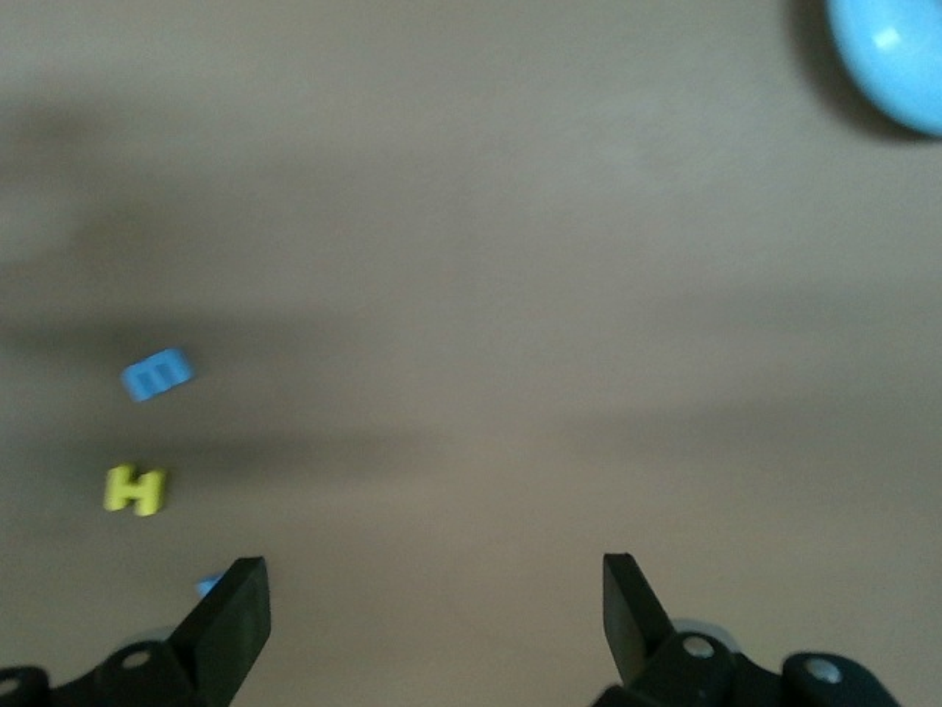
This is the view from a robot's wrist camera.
how far left-right is the blue plate at x=888, y=40 relative to the hand
I need it in centimeters. Leave out the unit. Positive means right.
Answer: 26.4
how far left-right is the small blue toy letter at x=162, y=371 relative to the hand
I need it in centimeters. Leave out the unit. Use signs: + is right.
Answer: -18.8
How far above or below the gripper's pointing line is the blue plate at x=888, y=40 in the wrist camera image? I need it in centimeters. Leave out the unit. Use signs: + is up.
Answer: 22.9
In the gripper frame, how far must I translate up or down so I'm aligned with the small blue toy letter at x=162, y=371? I need it in centimeters. Leave out the unit. Positive means up.
Answer: 2.6
Going 40 centimeters along the direction the fingers point: short of the blue plate at x=888, y=40 still? Answer yes or no.
Answer: No.
